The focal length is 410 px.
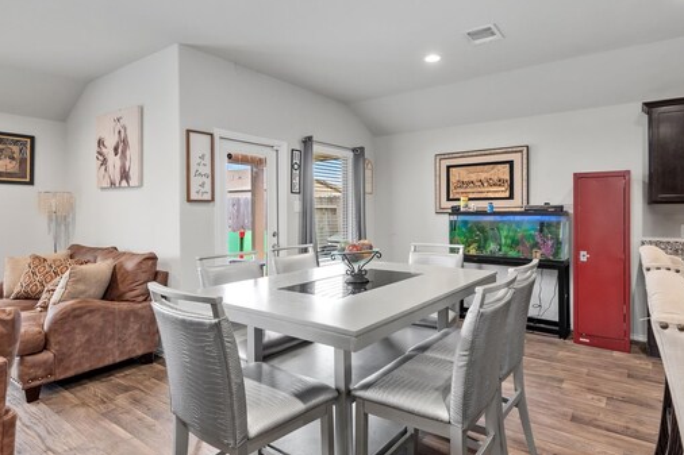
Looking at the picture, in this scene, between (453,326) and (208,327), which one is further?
(453,326)

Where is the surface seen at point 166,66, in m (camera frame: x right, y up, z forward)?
(-1.49, 1.38, 3.47)

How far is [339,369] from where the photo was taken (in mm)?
1663

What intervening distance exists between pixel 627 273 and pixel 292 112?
11.9 feet

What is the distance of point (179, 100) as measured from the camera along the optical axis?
3.40 m

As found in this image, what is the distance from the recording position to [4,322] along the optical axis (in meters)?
1.62

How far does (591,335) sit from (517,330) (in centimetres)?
233

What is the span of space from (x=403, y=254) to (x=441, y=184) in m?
1.10

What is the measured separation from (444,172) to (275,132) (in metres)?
2.20

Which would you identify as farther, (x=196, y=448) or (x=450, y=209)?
(x=450, y=209)

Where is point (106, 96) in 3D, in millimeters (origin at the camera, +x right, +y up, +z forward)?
(-2372, 1328, 4128)

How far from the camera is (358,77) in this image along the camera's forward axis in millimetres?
4181

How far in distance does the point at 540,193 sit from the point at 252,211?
10.3ft

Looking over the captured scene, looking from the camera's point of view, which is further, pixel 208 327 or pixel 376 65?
pixel 376 65

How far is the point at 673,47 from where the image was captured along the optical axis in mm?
3162

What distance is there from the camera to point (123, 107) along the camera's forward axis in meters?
3.91

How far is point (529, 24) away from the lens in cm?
291

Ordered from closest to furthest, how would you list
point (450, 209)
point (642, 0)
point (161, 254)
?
point (642, 0) → point (161, 254) → point (450, 209)

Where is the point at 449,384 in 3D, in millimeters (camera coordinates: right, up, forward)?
(431, -623, 1635)

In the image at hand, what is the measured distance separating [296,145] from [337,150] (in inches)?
29.0

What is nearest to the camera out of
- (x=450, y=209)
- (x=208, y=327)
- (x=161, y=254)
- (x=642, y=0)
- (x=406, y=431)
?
(x=208, y=327)

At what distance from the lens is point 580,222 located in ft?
12.3

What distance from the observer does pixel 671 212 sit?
3.73 m
